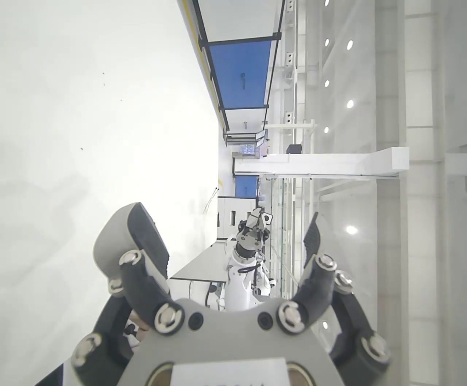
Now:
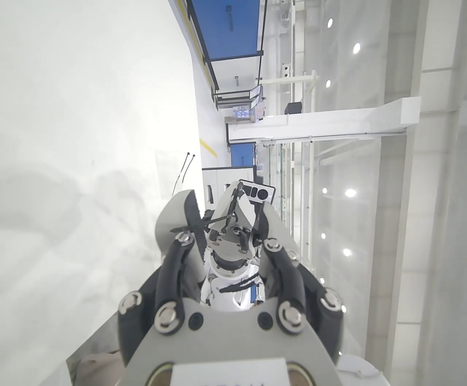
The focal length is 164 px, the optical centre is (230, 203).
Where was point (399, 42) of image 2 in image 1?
[388, 101]
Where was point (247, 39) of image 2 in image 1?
[256, 95]
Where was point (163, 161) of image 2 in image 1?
[199, 192]
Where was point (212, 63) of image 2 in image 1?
[226, 110]
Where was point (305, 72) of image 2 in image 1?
[305, 120]
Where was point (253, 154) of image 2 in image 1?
[256, 186]
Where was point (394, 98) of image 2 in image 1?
[385, 147]
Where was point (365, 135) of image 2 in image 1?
[360, 177]
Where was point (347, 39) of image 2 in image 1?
[342, 96]
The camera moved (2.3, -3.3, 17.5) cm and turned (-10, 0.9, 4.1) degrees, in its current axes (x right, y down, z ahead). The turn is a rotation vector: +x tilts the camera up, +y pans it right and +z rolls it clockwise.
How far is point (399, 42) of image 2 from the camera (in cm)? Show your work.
In image 1: (388, 101)
Lens distortion: too large to triangulate
Depth by eye ≈ 245.5 cm
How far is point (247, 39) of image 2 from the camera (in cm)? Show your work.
In image 1: (256, 95)
Lens distortion: small
With the camera's turn undone = (256, 95) rotated by (10, -0.9, -4.1) degrees = (247, 47)
Parallax in y = 47 - 39 = 8 px, too small to triangulate
Depth by eye ≈ 211.0 cm
